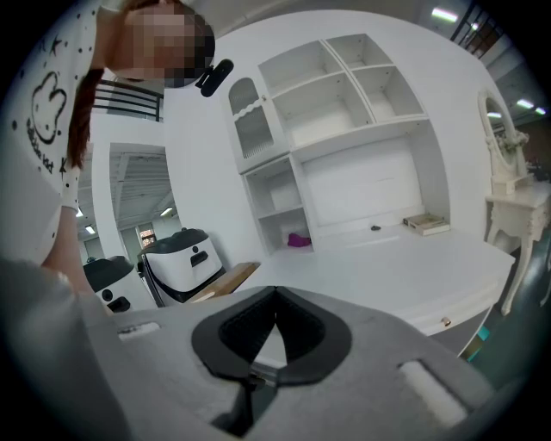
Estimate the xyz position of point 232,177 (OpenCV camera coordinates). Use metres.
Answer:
(-0.358, -0.347, 0.976)

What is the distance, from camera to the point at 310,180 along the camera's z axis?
0.759m

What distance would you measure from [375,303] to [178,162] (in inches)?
76.73

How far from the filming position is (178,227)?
445.9 centimetres

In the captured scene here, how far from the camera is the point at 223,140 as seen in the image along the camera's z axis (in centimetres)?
93.7

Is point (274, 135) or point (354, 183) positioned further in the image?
point (354, 183)

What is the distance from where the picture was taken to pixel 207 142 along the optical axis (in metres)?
1.008

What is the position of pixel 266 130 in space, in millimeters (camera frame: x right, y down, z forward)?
(-50, -436, 548)

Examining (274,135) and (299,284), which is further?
(274,135)

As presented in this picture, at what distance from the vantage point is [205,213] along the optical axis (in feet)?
3.910

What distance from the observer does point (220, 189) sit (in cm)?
104.9

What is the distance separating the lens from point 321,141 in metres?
0.491

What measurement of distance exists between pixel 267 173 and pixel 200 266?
815 mm

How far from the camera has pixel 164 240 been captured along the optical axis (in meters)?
0.743

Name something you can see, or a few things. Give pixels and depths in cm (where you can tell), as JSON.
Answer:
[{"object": "white-and-black machine", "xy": [186, 257], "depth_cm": 77.6}, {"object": "white dressing table", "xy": [388, 267], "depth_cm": 33.1}, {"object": "book", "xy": [426, 225]}, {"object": "brown board", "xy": [228, 278], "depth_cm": 80.1}, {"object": "spotted shirt", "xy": [34, 94]}, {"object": "small knob", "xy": [445, 322]}]

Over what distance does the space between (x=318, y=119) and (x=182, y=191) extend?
60.68 inches

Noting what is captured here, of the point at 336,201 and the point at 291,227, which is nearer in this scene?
the point at 336,201

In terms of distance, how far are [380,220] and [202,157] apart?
1506 millimetres
